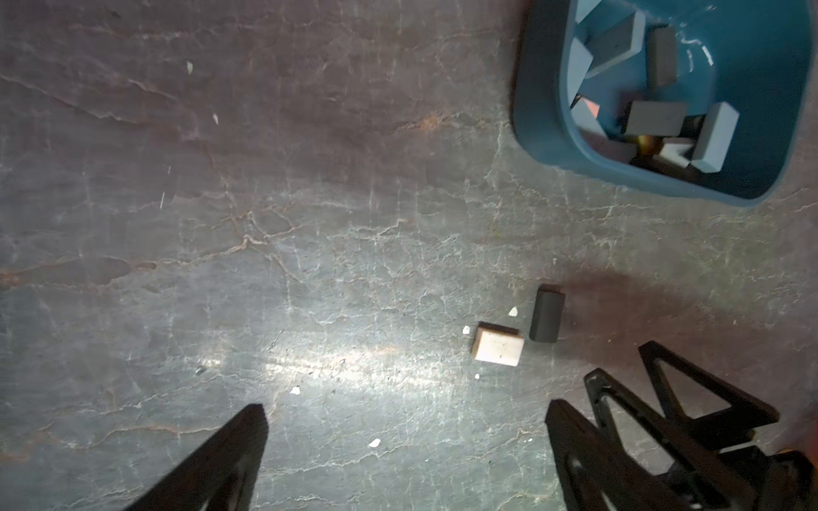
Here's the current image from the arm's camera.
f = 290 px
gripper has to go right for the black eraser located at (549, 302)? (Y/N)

Y

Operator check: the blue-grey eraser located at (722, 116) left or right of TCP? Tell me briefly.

Right, as far as I can tell.

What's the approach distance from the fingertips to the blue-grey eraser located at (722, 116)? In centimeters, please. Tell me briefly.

Estimated 18.5 centimetres.

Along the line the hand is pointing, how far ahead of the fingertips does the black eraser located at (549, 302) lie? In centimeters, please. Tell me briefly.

Around 15.1 centimetres forward.

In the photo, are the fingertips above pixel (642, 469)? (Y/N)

Y.

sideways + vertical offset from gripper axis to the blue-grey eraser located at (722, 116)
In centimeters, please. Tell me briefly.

Move 25.0 centimetres right and 7.7 centimetres up.

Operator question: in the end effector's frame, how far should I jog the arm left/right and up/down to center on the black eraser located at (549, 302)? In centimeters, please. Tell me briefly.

Go 13.0 centimetres right and 6.6 centimetres down.

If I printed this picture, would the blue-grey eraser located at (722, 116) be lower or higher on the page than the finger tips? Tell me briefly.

The blue-grey eraser located at (722, 116) is higher in the picture.

